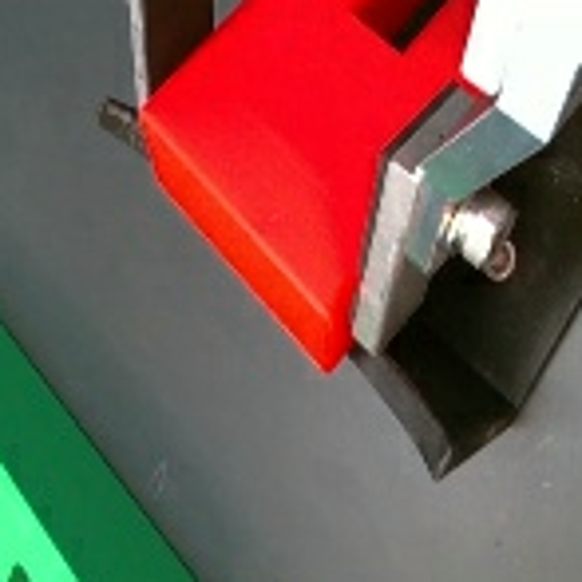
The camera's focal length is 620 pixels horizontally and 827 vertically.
Operator: depth of the spot at (572,544) relative to the spot at (401,378), how much more
Robot: 4.0 cm
Operator: how much farther is the spot at (5,279) compared to the spot at (393,401)
Robot: 17.0 cm
Operator: The spot at (21,338): more than 40 cm from the lens or not?
Robot: no
Operator: Estimate how far from the lens the spot at (152,207) is.
Robot: 26.5 cm
Operator: What's the camera depth reading for the spot at (164,492)?
Robot: 25.8 cm
